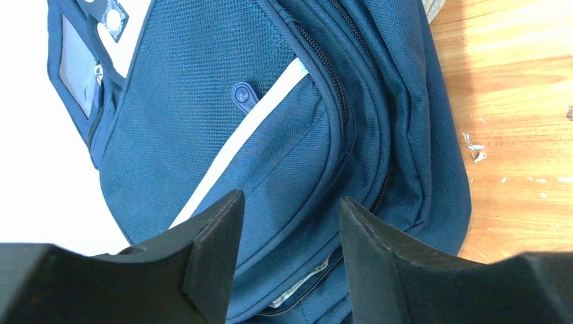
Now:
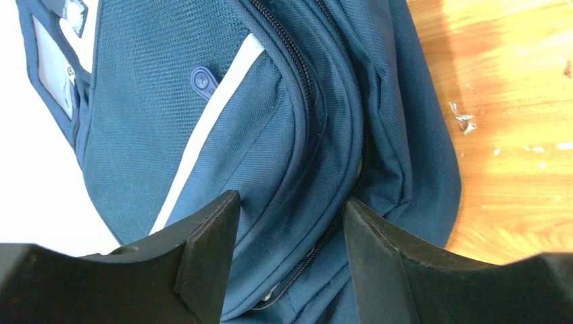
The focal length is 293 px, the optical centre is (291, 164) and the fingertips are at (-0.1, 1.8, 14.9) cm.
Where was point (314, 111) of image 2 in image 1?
[346, 131]
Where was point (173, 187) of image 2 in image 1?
[197, 192]
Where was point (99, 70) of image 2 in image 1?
[135, 75]
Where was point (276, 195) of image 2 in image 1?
[305, 206]
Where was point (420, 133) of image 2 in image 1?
[438, 158]
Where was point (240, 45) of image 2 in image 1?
[286, 67]
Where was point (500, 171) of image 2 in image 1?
[506, 198]
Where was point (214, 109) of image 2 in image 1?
[252, 121]
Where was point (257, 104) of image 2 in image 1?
[295, 121]
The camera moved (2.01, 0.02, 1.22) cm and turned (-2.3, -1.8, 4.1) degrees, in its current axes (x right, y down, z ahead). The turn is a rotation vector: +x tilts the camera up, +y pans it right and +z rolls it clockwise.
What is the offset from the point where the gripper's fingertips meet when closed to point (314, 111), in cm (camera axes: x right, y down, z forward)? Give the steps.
Match in image 1: (346, 131)
Lens distortion: small
With the camera's turn undone = (346, 131) rotated by (2.3, 1.8, -4.1) degrees = (353, 115)
Parallax in x = 353 - 314 = 39 px
Pixels from centre = 353 - 291 = 62 px
Depth = (focal length · move right - pixels from centre · move ahead) / parallax = (293 · 2.01 - 62 · 1.22) / 39 = (588.93 - 75.64) / 39 = 513.29 / 39 = 13.2 cm
Right of the camera = (x - centre x) · depth / focal length = (314 - 291) · 13.2 / 293 = 1.0 cm
Down from the camera = (y - centre y) · depth / focal length = (111 - 164) · 13.2 / 293 = -2.4 cm
Offset = (right, down, depth) - fingertips = (1.0, -2.4, 13.2) - (-0.1, 1.8, 14.9) = (1.1, -4.2, -1.7) cm
Would the fingertips close on that exact spot? no
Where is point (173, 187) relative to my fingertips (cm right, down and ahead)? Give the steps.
Match in image 1: (197, 192)
Lens distortion: small
With the camera's turn undone = (197, 192) rotated by (2.3, 1.8, -4.1) degrees = (209, 186)
Parallax in x = 209 - 173 = 36 px
Pixels from centre = 209 - 291 = -82 px
Depth = (focal length · move right - pixels from centre · move ahead) / parallax = (293 · 2.01 - (-82) · 1.22) / 36 = (588.93 - (-100.04)) / 36 = 688.97 / 36 = 19.1 cm
Right of the camera = (x - centre x) · depth / focal length = (173 - 291) · 19.1 / 293 = -7.7 cm
Down from the camera = (y - centre y) · depth / focal length = (187 - 164) · 19.1 / 293 = 1.5 cm
Offset = (right, down, depth) - fingertips = (-7.7, 1.5, 19.1) - (-0.1, 1.8, 14.9) = (-7.6, -0.3, 4.2) cm
Would the fingertips close on that exact spot? no
